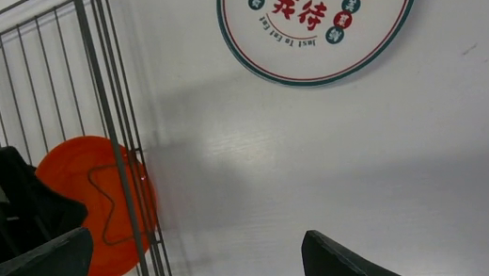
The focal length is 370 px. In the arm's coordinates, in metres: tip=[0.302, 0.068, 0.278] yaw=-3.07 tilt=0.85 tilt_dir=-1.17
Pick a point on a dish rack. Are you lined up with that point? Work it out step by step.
Dish rack: pixel (35, 60)
Going straight down, the gripper lands at: (290, 190)
Error right in the picture ≈ -0.326 m
Error up in the picture ≈ 0.162 m
Picture right, in the arm's axes = (cos(yaw), sin(yaw)) = (cos(-3.07), sin(-3.07)) = (-0.997, -0.072)
Picture up, in the arm's axes = (-sin(yaw), cos(yaw)) = (0.072, -0.997)
Move = error right · picture right + error up · picture up = -0.326 · (-0.997, -0.072) + 0.162 · (0.072, -0.997) = (0.337, -0.138) m
New position = tip + move = (0.302, 0.068) + (0.337, -0.138) = (0.639, -0.070) m
Length of the move = √(0.337² + (-0.138)²) = 0.364 m
Lined up (within 0.02 m)? 0.364 ≥ 0.02, so no
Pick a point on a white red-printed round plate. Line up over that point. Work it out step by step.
White red-printed round plate: pixel (300, 25)
Going straight down, the gripper lands at: (290, 190)
Error right in the picture ≈ 0.010 m
Error up in the picture ≈ 0.165 m
Picture right, in the arm's axes = (cos(yaw), sin(yaw)) = (cos(-3.07), sin(-3.07)) = (-0.997, -0.072)
Picture up, in the arm's axes = (-sin(yaw), cos(yaw)) = (0.072, -0.997)
Move = error right · picture right + error up · picture up = 0.010 · (-0.997, -0.072) + 0.165 · (0.072, -0.997) = (0.002, -0.165) m
New position = tip + move = (0.302, 0.068) + (0.002, -0.165) = (0.304, -0.097) m
Length of the move = √(0.002² + (-0.165)²) = 0.165 m
Lined up to begin with (within 0.02 m)? 0.165 ≥ 0.02, so no
